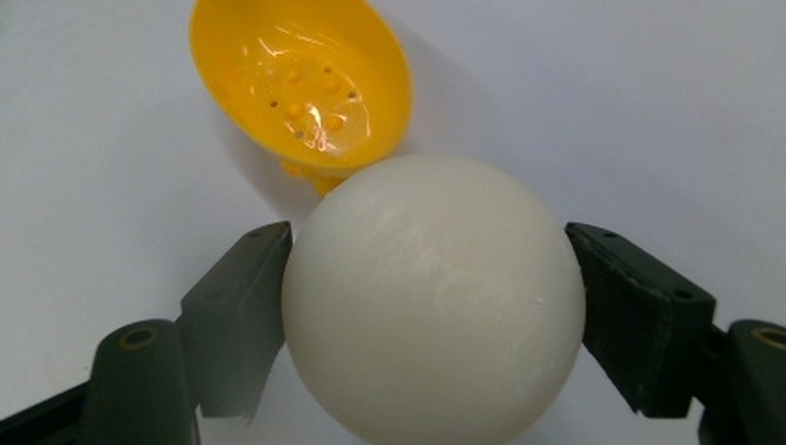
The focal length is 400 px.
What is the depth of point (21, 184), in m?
0.225
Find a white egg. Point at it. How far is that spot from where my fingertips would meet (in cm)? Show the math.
Where the fingertips would meet: pixel (424, 245), depth ≈ 11.2 cm
White egg: pixel (434, 288), depth ≈ 7.2 cm
Ahead = object depth - fingertip depth = 7.2 - 11.2 = -4.0 cm
Right of the fingertips ≈ -0.1 cm
Down from the fingertips ≈ 0.5 cm
Total distance = √(ahead² + right² + down²) = √((-4.0)² + (-0.1)² + 0.5²) = 4.0 cm
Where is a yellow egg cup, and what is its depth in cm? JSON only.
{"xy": [301, 62], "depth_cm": 19.9}
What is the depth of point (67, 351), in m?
0.188
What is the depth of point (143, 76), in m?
0.243
